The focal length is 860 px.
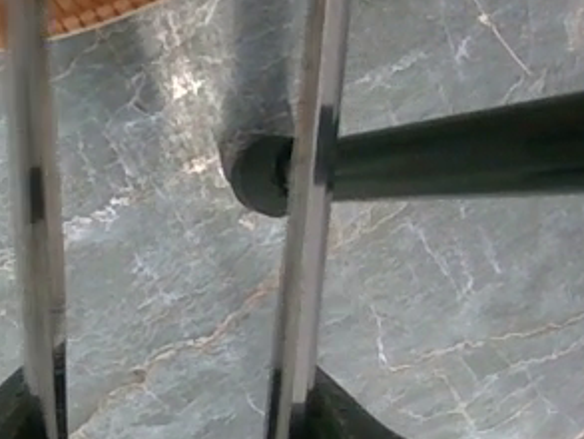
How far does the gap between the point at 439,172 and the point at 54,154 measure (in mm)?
98

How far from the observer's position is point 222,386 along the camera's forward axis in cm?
23.8

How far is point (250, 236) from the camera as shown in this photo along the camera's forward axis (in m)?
0.22

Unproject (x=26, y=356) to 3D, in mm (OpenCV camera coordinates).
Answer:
(-67, 35, 210)

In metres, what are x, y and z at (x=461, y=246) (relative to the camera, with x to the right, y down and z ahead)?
(0.045, 0.008, 0.240)

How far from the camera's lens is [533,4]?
215 millimetres

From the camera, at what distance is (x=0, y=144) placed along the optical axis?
19.0 cm

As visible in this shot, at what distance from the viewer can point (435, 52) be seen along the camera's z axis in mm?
213

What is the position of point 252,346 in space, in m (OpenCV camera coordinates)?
(-0.011, 0.035, 0.235)

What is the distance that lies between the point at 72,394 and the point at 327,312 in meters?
0.07

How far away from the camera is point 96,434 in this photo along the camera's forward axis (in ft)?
0.76

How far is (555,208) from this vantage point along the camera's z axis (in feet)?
0.80

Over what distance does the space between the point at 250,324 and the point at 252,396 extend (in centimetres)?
2.4

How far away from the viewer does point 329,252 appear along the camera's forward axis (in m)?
0.23

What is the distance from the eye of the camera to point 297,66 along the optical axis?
8.06 inches
